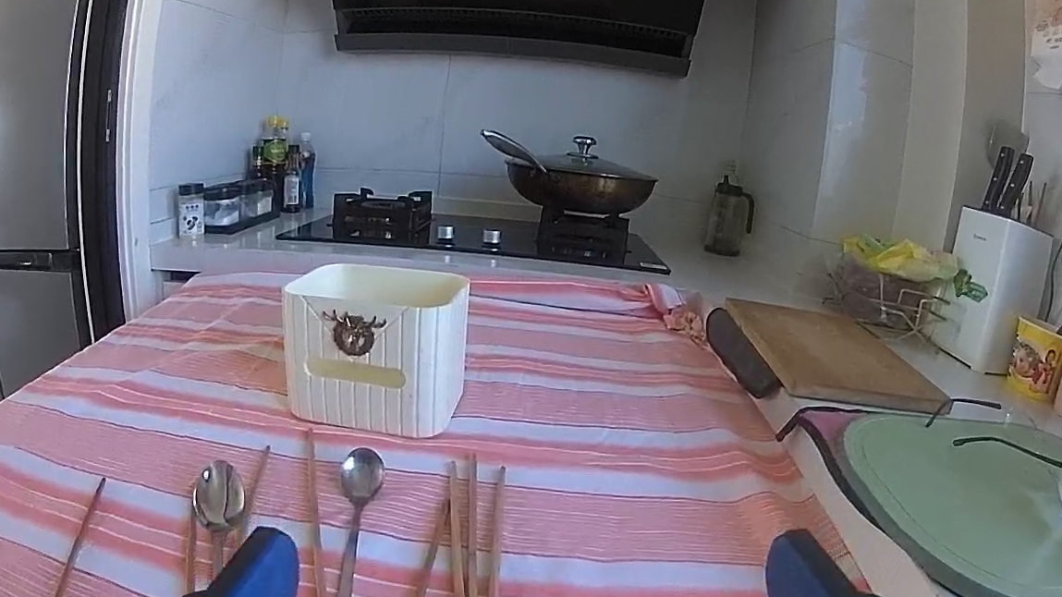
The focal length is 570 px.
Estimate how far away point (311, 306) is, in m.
0.47
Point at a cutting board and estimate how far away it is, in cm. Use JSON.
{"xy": [819, 354], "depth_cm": 60.7}
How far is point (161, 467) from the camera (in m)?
0.41
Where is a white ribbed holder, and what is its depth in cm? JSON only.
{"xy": [372, 337], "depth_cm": 47.4}
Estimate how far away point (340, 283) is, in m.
0.57
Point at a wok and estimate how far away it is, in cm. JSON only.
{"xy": [583, 183], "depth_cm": 103.6}
